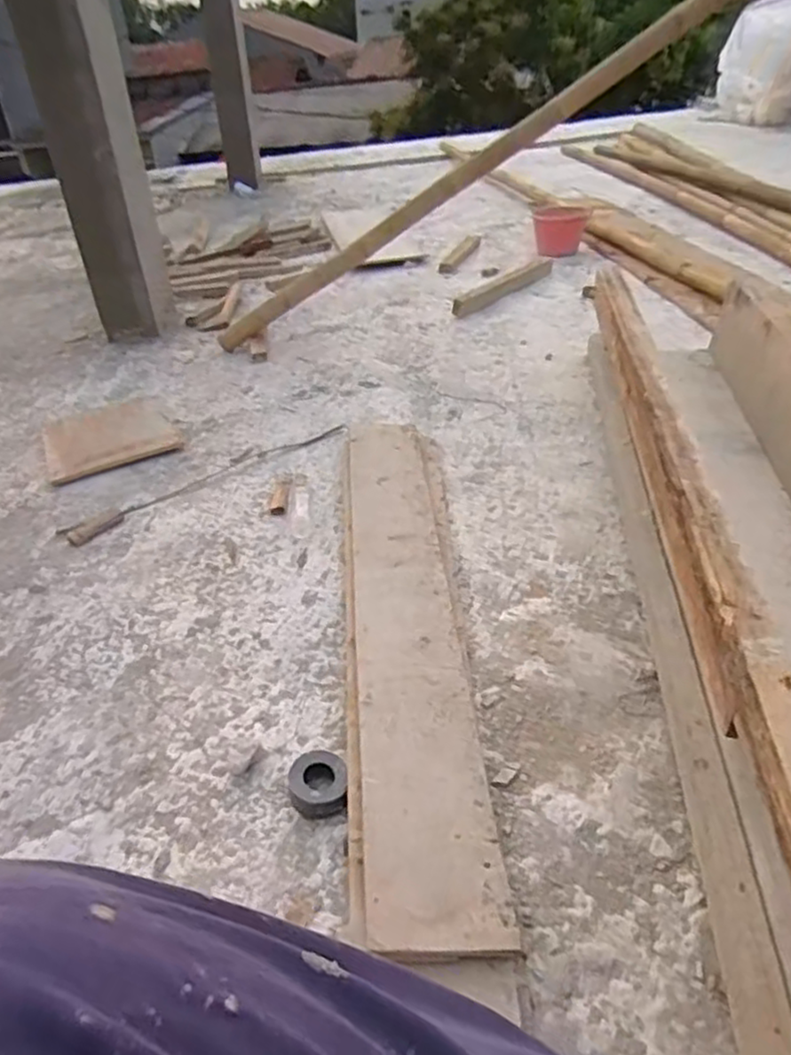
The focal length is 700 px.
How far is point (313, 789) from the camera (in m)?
0.959
